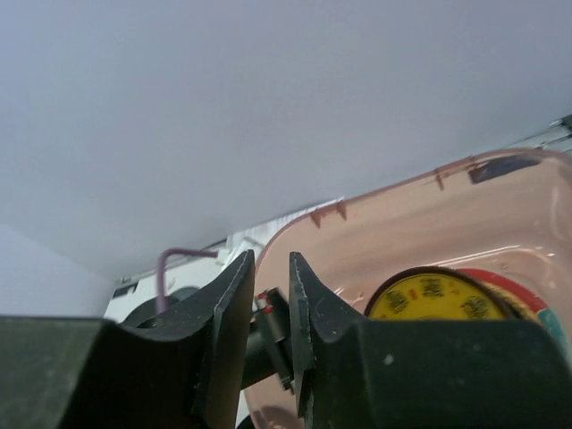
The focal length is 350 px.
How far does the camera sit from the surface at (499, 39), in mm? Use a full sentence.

From where the picture was taken, the surface at (499, 39) is about 486 mm away.

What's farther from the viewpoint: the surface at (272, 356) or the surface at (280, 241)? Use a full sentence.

Of the surface at (272, 356) and the surface at (280, 241), the more remote from the camera is the surface at (280, 241).

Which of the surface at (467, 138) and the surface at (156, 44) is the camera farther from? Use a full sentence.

Comparing the surface at (156, 44) and the surface at (467, 138), the more distant object is the surface at (467, 138).

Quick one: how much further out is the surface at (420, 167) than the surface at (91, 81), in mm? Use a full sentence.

The distance from the camera to the surface at (420, 167) minus the distance to the surface at (91, 81) comes out to 94 mm.

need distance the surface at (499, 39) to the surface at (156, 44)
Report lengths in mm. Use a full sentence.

The vector from the surface at (499, 39) to the surface at (156, 44) has a length of 497 mm.

